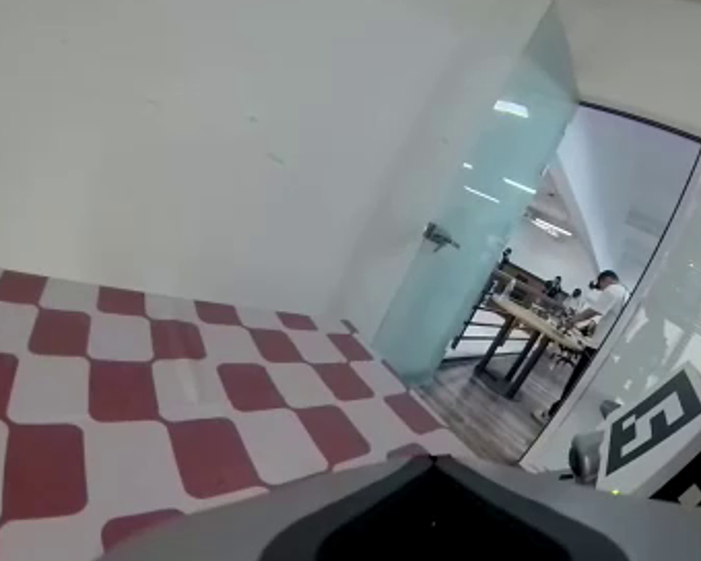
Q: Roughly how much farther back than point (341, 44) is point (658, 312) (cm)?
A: Point (658, 312) sits 26.2cm further back.
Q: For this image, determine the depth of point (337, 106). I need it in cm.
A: It's roughly 100.8cm from the lens.
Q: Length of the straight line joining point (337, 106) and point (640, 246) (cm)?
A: Somewhere around 246.2cm.
